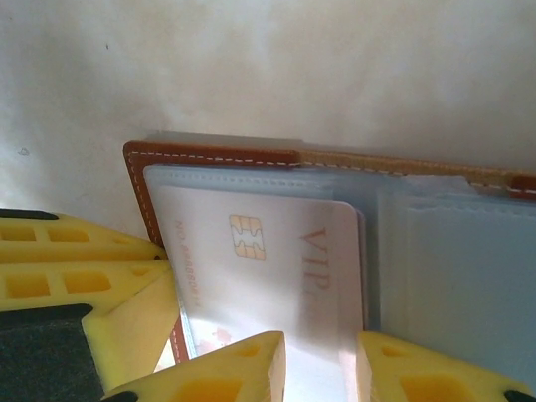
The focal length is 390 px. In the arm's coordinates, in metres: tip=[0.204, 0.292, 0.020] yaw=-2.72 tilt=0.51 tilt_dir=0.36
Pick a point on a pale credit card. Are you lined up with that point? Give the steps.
Pale credit card: pixel (262, 262)
Spot straight below the gripper: (328, 340)
Offset right in the picture ≈ -0.019 m
Offset up in the picture ≈ 0.017 m
Picture right, in the arm's axes = (cos(yaw), sin(yaw)) = (cos(-2.72), sin(-2.72)) = (-0.912, -0.409)
Picture up, in the arm's axes = (-sin(yaw), cos(yaw)) = (0.409, -0.912)
Move = offset right × picture right + offset up × picture up = -0.019 × (-0.912, -0.409) + 0.017 × (0.409, -0.912) = (0.024, -0.008) m
Goal = tip + move = (0.204, 0.292) + (0.024, -0.008) = (0.228, 0.284) m
Distance to move = √(0.024² + (-0.008)²) = 0.025 m
Lined up (within 0.02 m)? 0.025 ≥ 0.02, so no
